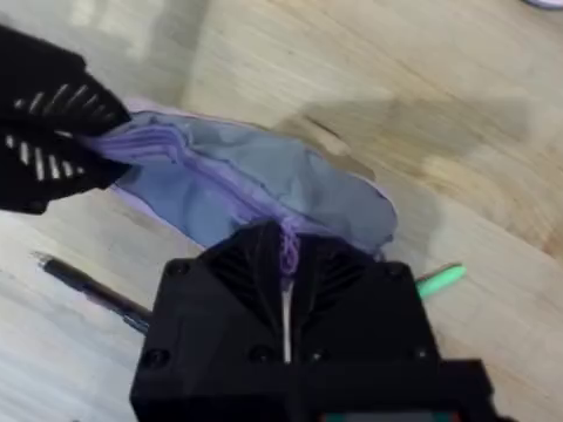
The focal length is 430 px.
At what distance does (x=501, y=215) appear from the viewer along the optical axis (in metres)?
0.311

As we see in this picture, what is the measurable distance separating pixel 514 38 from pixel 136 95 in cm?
27.2

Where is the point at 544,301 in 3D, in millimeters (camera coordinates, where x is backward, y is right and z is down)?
(-319, 196, 68)

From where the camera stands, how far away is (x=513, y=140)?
303 millimetres

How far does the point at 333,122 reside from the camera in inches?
12.26

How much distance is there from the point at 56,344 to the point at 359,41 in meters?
0.339

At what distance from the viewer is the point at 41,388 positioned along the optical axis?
1.204 ft

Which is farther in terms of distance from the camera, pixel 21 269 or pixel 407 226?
pixel 21 269

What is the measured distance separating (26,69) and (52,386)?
0.927ft

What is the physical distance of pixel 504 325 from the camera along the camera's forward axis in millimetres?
324

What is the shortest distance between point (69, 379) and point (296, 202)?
282 millimetres

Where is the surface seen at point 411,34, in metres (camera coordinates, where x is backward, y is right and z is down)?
(-0.298, 0.091, -0.124)

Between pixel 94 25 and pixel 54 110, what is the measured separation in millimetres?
142

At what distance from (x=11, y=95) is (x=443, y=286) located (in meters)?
0.298

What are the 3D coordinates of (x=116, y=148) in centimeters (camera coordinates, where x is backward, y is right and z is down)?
(-23.8, -9.1, -3.5)

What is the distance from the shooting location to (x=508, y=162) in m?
0.305

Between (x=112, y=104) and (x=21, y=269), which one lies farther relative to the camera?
(x=21, y=269)

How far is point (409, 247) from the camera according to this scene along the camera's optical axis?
32.1cm

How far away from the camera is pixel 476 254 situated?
1.042ft

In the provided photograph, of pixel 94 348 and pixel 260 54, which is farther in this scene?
pixel 94 348

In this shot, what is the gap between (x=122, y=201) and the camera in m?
0.335

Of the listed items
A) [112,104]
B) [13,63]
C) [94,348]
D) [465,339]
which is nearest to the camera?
[13,63]

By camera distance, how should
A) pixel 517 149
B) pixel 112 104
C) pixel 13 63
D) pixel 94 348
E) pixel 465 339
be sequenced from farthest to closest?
pixel 94 348, pixel 465 339, pixel 517 149, pixel 112 104, pixel 13 63
